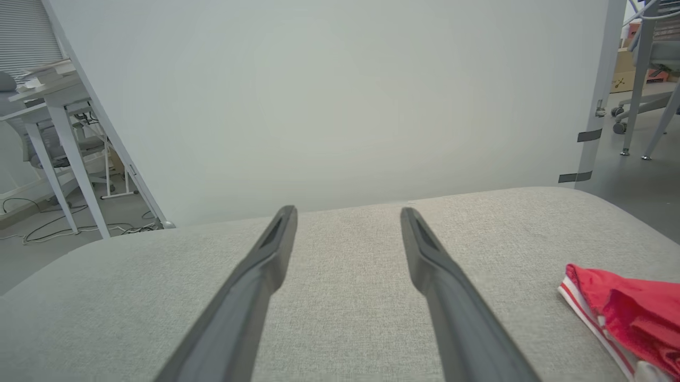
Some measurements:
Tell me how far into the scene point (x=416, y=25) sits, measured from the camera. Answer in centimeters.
48.7 cm
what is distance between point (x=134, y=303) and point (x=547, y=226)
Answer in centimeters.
55.3 cm
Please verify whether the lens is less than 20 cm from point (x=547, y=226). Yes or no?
No
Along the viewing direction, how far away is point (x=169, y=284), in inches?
14.2 in
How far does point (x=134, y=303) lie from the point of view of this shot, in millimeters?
337 mm
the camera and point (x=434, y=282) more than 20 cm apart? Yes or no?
No
